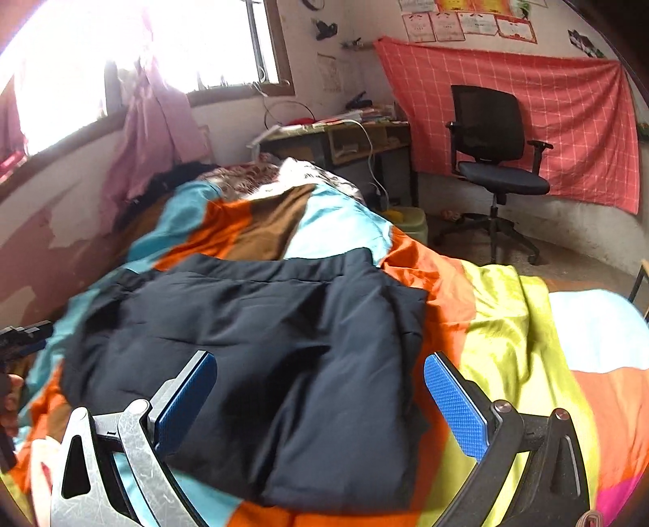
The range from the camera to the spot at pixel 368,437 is 14.2 cm.
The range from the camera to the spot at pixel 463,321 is 28.4 cm.
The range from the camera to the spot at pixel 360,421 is 15.3 cm.
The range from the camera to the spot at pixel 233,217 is 59.4 cm.
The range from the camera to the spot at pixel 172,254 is 50.4 cm.
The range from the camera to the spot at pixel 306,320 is 25.1 cm.
